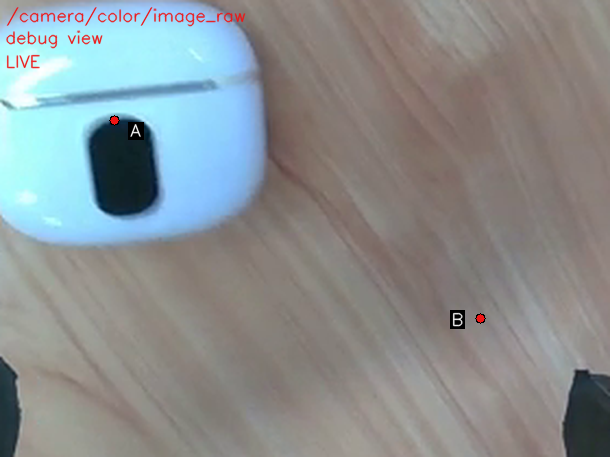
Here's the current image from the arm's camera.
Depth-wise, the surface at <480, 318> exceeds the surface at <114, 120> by 49 millimeters.
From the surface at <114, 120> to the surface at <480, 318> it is 98 millimeters.
